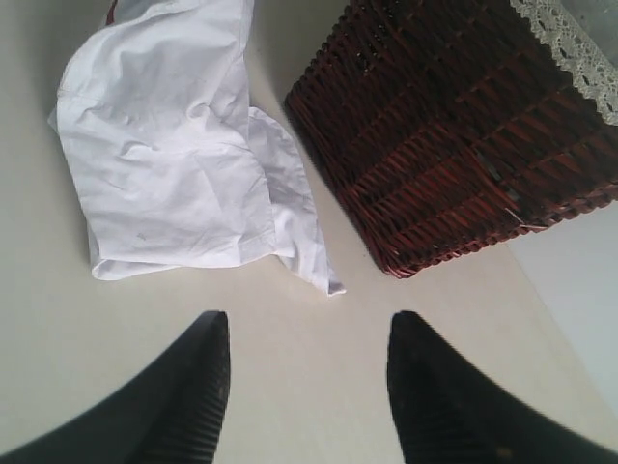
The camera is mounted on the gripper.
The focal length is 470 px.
**Question:** Please say if the white cloth near (189, 178) is on the left or right of the tool. Reply in plain English.
**Answer:** I'm going with left.

**Question:** How much more forward travel do the fingers need to be level with the white cloth near (189, 178)? Reply in plain English.
**Answer:** Around 40.2 centimeters to go.

